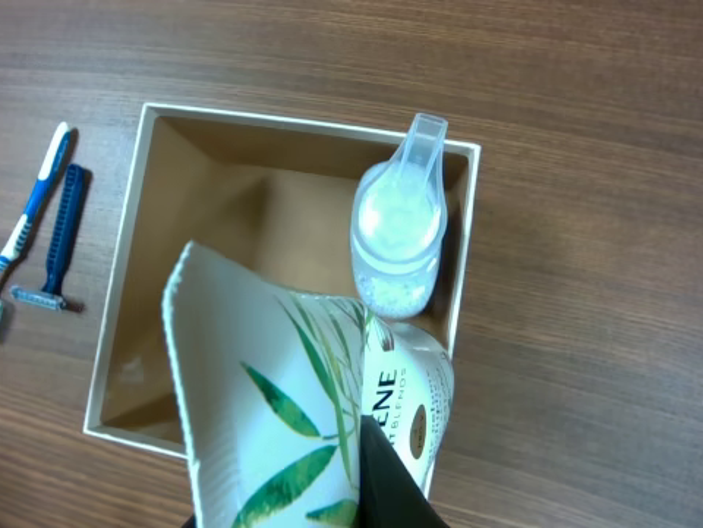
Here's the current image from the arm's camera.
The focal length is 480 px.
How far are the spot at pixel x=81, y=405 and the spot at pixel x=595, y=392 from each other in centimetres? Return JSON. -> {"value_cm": 37.5}
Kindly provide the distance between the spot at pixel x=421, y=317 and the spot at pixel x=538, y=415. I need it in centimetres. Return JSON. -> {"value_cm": 12.9}
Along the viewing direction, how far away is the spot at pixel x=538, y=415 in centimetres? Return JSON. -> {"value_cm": 33.1}
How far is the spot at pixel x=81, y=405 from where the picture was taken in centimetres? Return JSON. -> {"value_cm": 35.5}
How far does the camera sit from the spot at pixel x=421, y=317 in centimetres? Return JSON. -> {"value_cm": 27.2}
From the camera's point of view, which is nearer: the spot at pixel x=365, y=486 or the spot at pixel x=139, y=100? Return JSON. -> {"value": "spot at pixel x=365, y=486"}
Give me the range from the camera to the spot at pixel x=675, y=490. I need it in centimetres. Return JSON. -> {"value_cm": 32.2}
